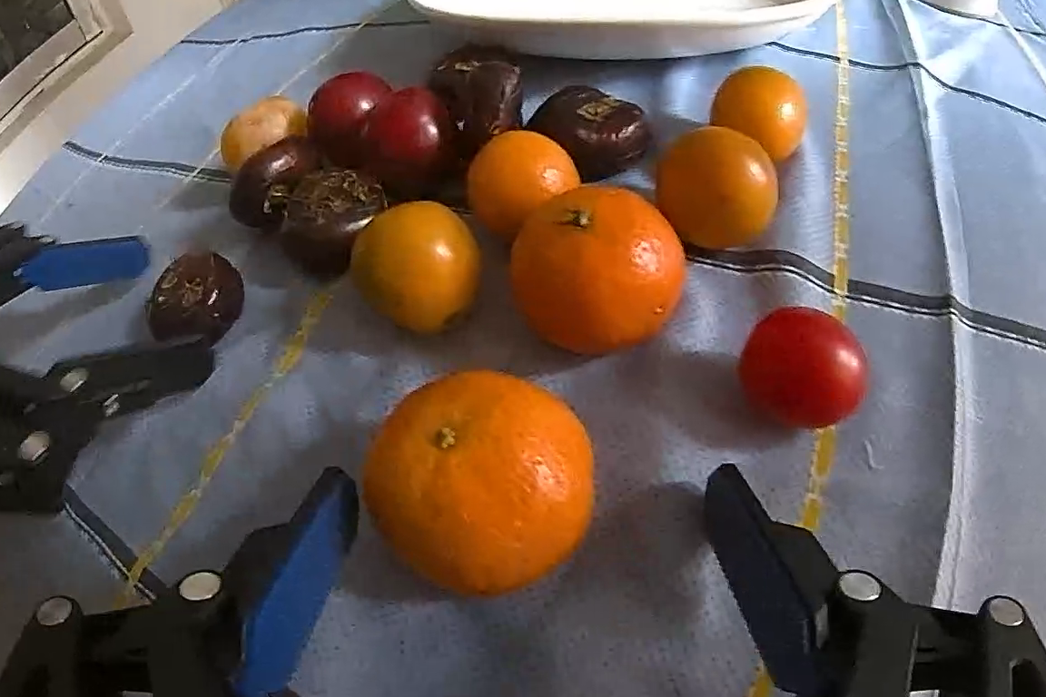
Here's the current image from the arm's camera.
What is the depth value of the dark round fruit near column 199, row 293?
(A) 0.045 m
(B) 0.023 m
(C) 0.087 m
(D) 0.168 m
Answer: D
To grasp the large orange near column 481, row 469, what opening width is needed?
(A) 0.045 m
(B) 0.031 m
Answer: A
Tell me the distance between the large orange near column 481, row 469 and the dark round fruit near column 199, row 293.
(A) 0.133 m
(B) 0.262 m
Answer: A
